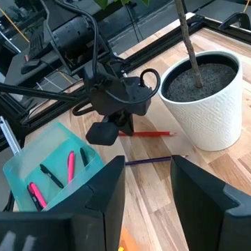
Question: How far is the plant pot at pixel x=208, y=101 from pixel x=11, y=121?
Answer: The distance is about 27.2 in.

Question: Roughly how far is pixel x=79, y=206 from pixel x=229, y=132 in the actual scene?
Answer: About 14.4 in.

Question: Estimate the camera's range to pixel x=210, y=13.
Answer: The camera is 115.4 in from pixel x=210, y=13.

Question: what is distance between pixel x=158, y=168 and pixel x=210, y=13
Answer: It's about 122.9 in.

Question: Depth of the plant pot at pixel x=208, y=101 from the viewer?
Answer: The depth is 12.2 in.

